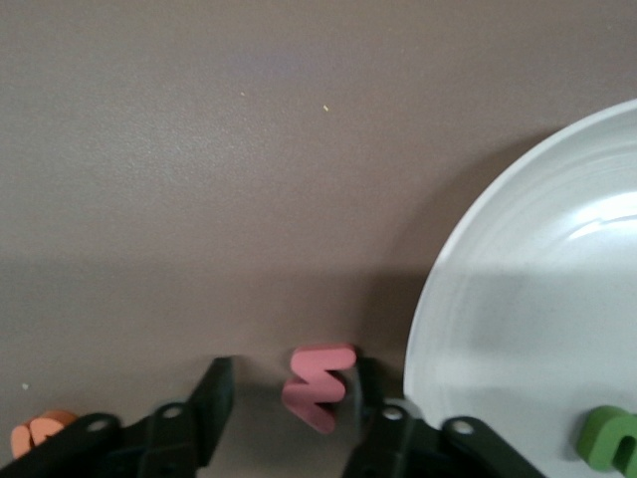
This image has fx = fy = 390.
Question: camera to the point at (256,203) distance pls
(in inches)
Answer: Around 6.1 in.

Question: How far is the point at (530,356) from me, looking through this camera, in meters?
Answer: About 0.149 m from the camera.

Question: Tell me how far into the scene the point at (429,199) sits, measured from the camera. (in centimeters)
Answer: Depth: 15.2 cm.

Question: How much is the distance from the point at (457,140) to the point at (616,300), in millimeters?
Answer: About 87 mm, straight-line.

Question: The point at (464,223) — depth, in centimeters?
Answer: 12.7 cm.

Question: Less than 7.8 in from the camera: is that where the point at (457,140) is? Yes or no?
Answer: Yes.

